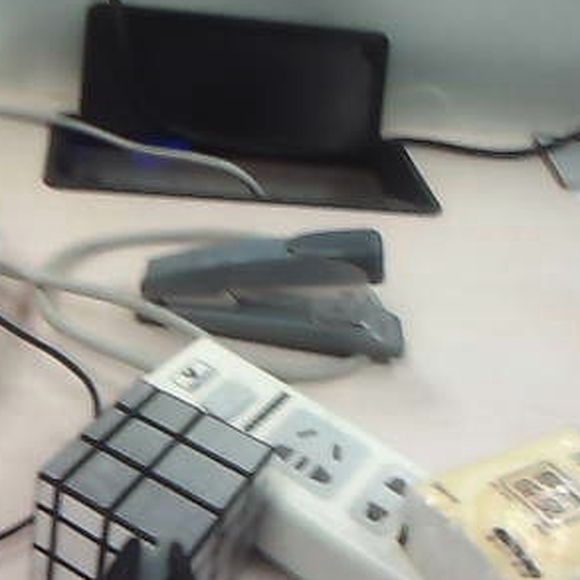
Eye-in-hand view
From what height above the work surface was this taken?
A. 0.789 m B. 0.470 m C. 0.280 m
C.
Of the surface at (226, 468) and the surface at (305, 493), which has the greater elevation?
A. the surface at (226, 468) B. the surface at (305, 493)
A.
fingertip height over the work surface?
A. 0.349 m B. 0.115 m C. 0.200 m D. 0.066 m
C.
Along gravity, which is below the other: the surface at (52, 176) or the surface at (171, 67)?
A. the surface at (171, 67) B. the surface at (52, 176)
B.
